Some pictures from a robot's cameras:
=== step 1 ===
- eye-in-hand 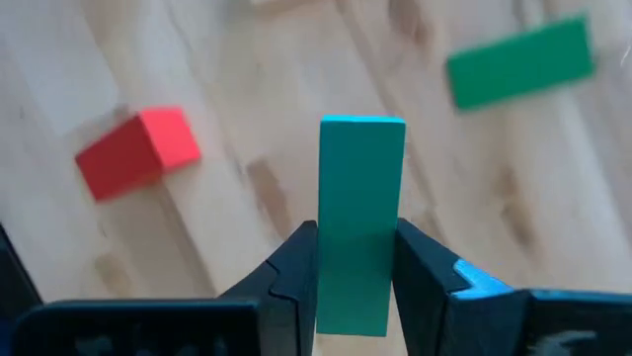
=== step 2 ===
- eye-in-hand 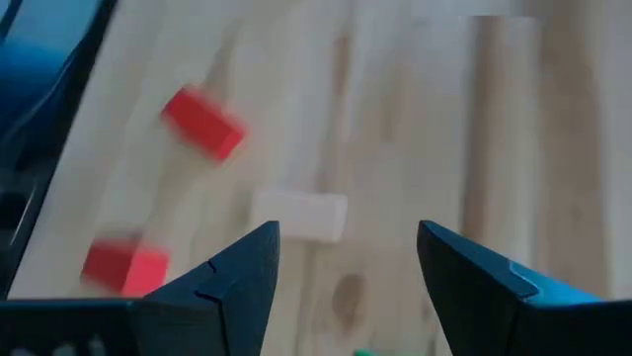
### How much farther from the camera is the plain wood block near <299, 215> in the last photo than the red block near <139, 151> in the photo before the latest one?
5.5 centimeters

